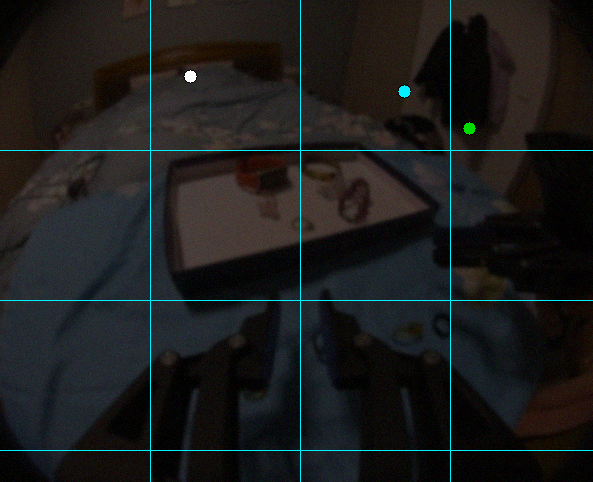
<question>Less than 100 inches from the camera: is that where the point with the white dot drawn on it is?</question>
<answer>yes</answer>
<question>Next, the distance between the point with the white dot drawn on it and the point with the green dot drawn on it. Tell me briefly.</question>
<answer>That's roughly 76.7 inches.</answer>
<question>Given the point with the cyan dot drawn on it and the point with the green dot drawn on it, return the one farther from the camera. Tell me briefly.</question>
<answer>The farther one is the point with the cyan dot drawn on it.</answer>
